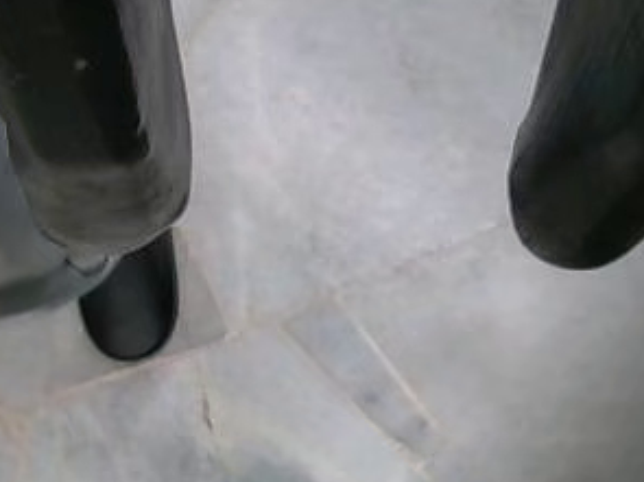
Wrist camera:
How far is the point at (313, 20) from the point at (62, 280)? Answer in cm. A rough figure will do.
It's about 36 centimetres.
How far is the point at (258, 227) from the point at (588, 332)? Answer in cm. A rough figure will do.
It's about 26 centimetres.
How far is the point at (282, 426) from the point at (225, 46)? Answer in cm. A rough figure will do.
It's about 28 centimetres.
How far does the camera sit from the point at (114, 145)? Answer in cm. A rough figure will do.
7 centimetres or so.
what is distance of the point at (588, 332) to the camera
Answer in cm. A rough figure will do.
It's roughly 65 centimetres from the lens.
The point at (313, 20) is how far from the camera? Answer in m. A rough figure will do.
Roughly 0.65 metres from the viewpoint.
